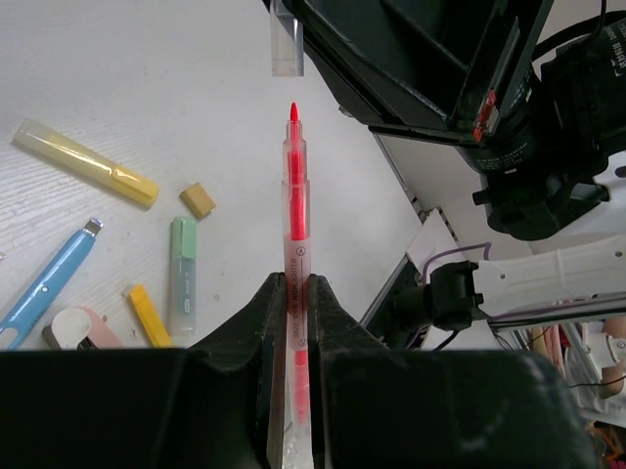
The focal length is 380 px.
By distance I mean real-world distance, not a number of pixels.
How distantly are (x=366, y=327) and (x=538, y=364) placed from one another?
0.525m

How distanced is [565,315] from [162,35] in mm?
804

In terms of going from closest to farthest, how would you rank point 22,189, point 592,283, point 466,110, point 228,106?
point 466,110 < point 22,189 < point 592,283 < point 228,106

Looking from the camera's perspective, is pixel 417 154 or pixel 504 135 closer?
pixel 504 135

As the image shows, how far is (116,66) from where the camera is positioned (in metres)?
0.390

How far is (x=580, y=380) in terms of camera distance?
1.230 m

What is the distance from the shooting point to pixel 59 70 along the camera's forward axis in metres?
0.348

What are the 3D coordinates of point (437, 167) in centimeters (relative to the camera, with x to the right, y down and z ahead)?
(25.0, -14.9, 78.5)

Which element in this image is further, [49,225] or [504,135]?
[49,225]

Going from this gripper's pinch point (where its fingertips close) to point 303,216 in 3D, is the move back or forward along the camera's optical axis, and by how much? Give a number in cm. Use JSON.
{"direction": "back", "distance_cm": 1.8}

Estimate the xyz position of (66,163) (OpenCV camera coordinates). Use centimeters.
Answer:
(-21.5, -6.6, 32.6)

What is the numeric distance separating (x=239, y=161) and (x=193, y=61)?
135 millimetres

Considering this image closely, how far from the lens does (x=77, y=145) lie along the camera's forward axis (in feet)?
1.097

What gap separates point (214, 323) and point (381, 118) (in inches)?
11.42

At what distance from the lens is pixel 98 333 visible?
0.291 metres

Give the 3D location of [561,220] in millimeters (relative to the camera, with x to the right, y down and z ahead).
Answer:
(178, -14, 274)

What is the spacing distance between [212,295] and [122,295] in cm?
8.8

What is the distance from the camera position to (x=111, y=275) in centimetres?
32.9

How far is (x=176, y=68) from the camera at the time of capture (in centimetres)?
44.4

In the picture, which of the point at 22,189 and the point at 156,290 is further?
the point at 156,290

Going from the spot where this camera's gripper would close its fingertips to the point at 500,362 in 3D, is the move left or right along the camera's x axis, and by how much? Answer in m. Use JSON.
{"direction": "right", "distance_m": 0.022}

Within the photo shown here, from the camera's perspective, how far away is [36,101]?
0.327m

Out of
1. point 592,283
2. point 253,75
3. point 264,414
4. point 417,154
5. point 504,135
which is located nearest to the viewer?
point 264,414

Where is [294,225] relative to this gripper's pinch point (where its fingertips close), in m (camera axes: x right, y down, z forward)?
(-0.001, -0.021, -0.018)

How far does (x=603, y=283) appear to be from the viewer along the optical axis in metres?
0.410

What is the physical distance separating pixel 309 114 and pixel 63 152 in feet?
1.216

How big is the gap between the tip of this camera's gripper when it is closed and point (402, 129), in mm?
82
